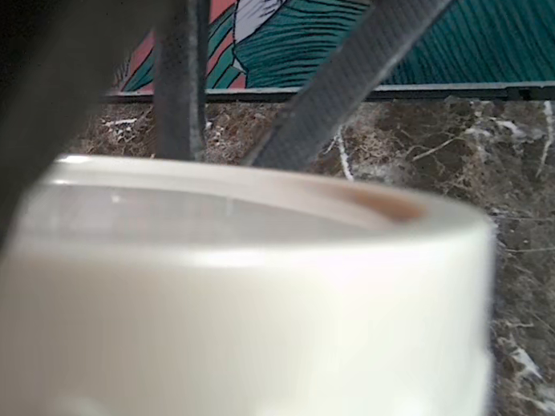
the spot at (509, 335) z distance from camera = 0.446 m
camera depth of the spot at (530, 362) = 0.433 m
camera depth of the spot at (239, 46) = 0.672 m
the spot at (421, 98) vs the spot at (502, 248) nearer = the spot at (502, 248)
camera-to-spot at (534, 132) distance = 0.567 m
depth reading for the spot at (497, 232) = 0.501 m
